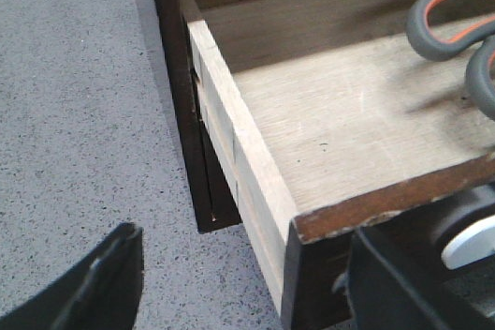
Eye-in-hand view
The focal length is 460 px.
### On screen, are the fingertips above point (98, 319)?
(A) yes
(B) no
A

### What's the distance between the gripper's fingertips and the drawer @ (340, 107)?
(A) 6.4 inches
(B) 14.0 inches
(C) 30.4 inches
A

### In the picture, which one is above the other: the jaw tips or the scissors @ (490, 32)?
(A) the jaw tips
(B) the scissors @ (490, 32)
B

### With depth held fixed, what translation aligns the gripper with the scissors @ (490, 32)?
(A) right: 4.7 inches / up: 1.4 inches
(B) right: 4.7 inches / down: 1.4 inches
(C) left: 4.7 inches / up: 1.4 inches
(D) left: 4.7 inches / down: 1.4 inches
A

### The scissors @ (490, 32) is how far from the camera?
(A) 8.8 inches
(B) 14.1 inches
A

